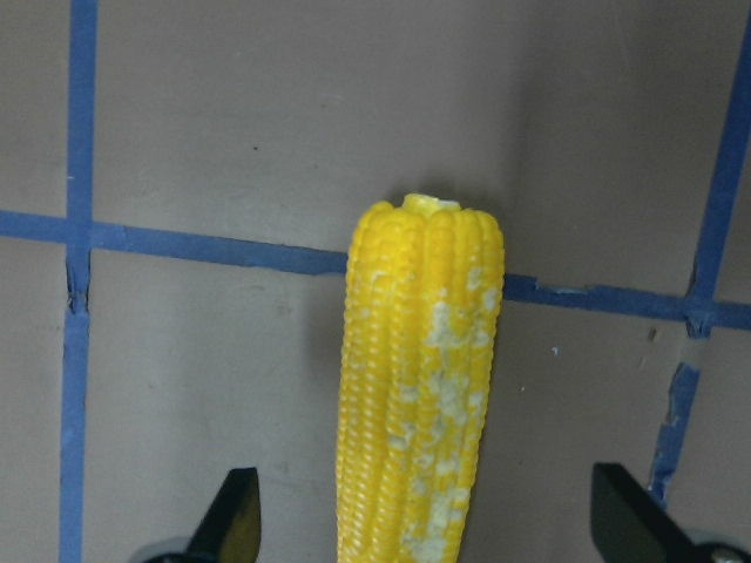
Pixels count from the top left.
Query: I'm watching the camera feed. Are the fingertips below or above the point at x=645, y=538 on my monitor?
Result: above
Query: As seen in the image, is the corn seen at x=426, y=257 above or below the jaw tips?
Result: above
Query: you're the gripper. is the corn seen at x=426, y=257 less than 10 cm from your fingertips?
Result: yes
